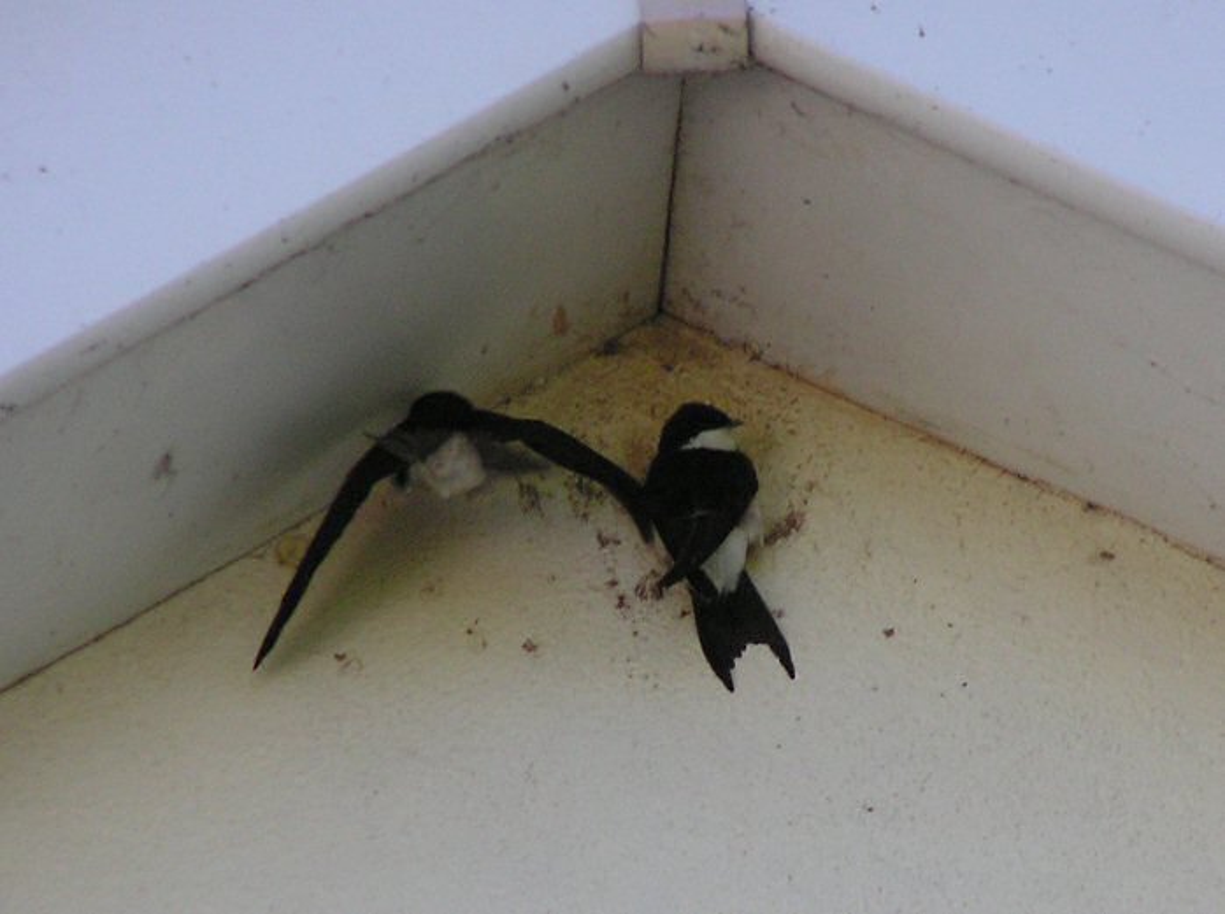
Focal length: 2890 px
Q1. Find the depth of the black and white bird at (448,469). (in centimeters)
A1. ~132.7 cm

